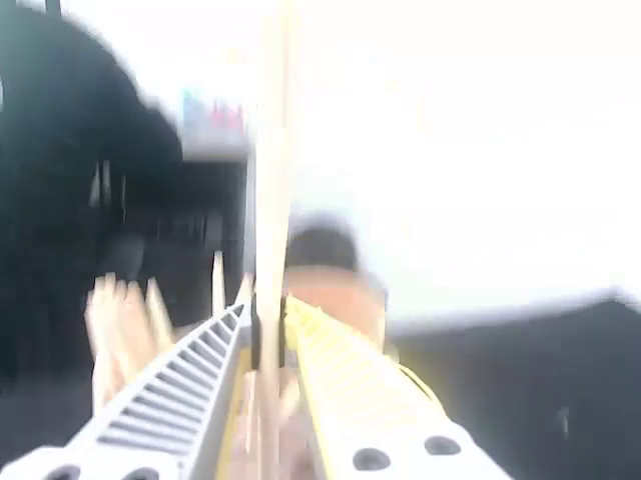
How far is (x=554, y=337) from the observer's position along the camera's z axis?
1.930 ft

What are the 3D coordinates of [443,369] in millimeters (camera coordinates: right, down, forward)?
(148, 158, 549)

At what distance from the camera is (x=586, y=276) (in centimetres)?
64.8

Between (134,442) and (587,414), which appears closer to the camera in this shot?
(134,442)

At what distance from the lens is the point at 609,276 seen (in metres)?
0.64

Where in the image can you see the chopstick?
[273, 149]

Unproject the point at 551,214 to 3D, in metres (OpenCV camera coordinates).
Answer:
(0.335, -0.036, 0.661)

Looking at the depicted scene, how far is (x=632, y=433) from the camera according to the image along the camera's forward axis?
43.9 cm

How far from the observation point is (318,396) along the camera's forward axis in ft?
0.29

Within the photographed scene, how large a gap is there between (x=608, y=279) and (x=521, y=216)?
0.477ft

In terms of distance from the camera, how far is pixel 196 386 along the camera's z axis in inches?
3.61

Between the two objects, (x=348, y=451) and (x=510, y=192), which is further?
(x=510, y=192)

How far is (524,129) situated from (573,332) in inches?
11.53

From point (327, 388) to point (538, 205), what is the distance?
65.9cm

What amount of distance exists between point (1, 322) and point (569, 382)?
69.6 cm

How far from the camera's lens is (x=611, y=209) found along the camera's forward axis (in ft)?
2.10

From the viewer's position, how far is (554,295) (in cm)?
67.0

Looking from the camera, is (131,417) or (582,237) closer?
(131,417)
